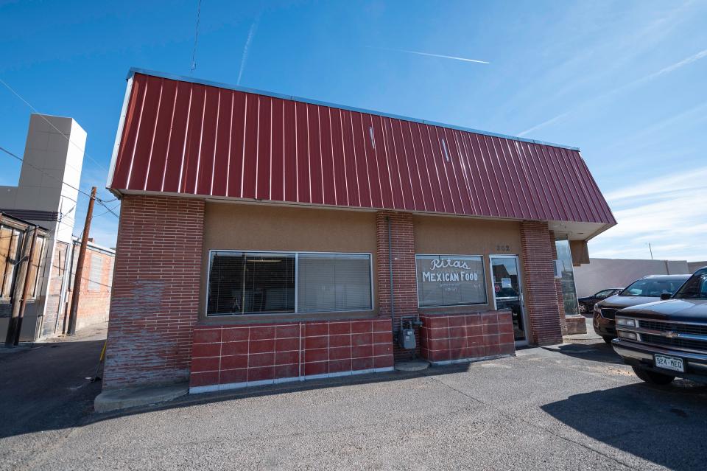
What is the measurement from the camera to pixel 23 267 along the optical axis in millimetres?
12688

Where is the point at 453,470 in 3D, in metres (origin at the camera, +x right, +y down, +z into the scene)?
(1.01, 2.37, 3.25)

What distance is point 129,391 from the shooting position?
5621mm

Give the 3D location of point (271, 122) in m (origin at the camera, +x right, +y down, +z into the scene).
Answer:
(-1.91, -2.62, 7.51)

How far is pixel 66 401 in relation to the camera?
18.7ft

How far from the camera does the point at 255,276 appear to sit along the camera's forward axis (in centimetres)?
703

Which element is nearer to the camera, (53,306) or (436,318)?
(436,318)

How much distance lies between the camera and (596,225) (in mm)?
10602

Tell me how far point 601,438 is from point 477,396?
1809 millimetres

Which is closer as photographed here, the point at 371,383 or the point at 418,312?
the point at 371,383

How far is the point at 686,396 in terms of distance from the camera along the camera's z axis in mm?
5070

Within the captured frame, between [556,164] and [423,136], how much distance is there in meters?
4.81

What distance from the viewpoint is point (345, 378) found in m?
6.49

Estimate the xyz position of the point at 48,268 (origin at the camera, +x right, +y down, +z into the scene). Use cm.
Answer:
(-1343, 146, 1423)

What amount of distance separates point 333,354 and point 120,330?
397 cm

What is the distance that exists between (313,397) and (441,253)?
5.11 m

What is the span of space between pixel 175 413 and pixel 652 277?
12479 millimetres

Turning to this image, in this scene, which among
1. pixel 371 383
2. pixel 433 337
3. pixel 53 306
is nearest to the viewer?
pixel 371 383

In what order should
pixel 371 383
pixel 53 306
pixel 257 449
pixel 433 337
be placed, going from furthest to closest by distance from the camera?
1. pixel 53 306
2. pixel 433 337
3. pixel 371 383
4. pixel 257 449

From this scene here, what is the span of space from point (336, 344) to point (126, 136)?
581 cm

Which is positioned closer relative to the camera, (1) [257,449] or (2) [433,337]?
(1) [257,449]

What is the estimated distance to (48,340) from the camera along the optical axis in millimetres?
13750

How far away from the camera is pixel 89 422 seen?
186 inches
